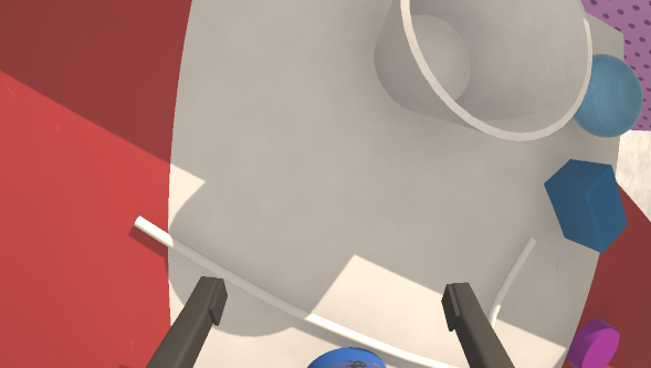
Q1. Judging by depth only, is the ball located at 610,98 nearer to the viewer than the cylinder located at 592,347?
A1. yes

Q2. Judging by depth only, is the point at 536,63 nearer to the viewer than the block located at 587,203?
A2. yes

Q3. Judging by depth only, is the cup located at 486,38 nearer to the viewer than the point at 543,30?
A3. no

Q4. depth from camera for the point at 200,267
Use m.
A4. about 0.197 metres

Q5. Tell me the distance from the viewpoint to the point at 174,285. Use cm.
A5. about 19.6 centimetres

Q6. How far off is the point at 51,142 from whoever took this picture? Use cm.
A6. about 17.5 centimetres

